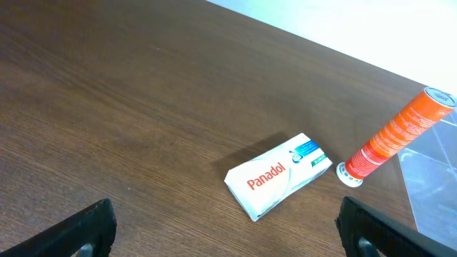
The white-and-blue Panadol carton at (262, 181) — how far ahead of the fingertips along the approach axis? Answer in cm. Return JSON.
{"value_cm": 11.3}
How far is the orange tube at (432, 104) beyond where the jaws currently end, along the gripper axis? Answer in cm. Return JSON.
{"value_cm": 11.6}
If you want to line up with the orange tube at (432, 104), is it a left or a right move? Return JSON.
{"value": "right"}
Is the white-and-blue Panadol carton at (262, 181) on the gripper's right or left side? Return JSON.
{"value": "right"}
